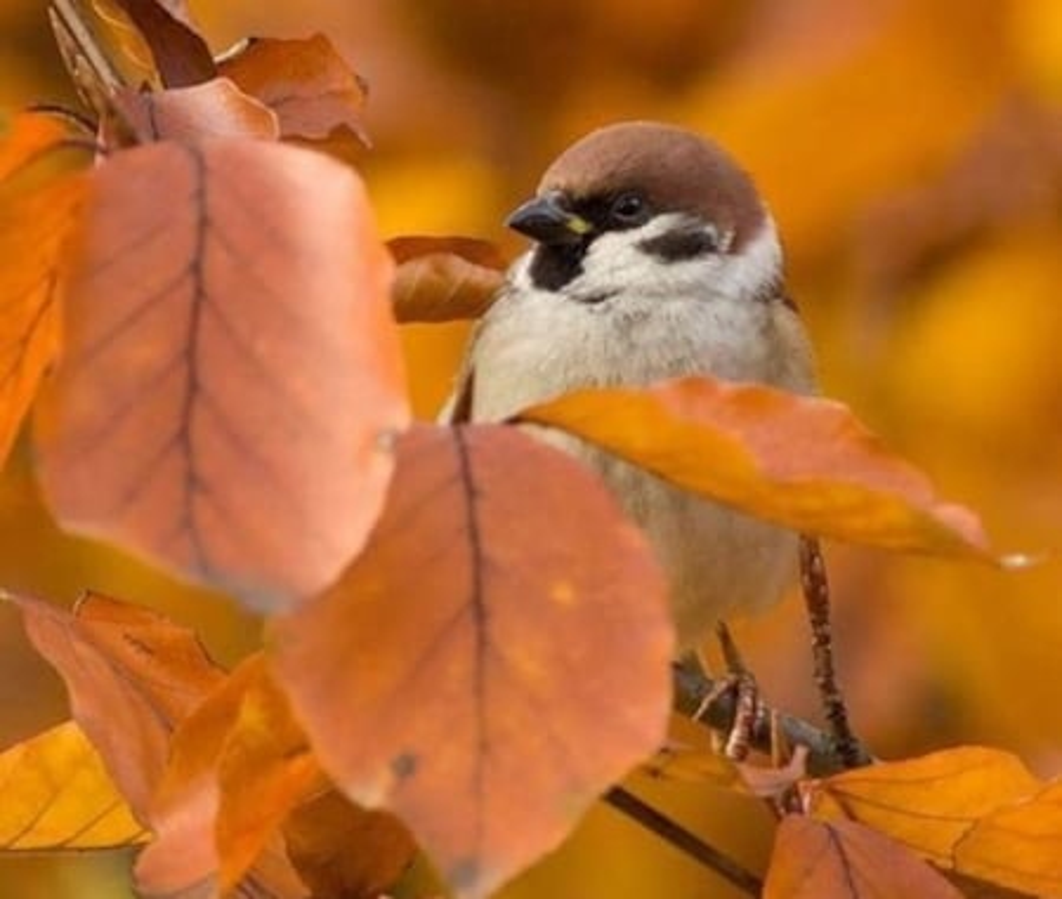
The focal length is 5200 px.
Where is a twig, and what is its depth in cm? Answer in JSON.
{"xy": [824, 654], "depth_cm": 76.5}
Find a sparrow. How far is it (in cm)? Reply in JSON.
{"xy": [645, 322], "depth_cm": 95.1}
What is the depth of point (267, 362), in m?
0.588
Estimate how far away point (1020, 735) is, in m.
1.132
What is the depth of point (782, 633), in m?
1.210
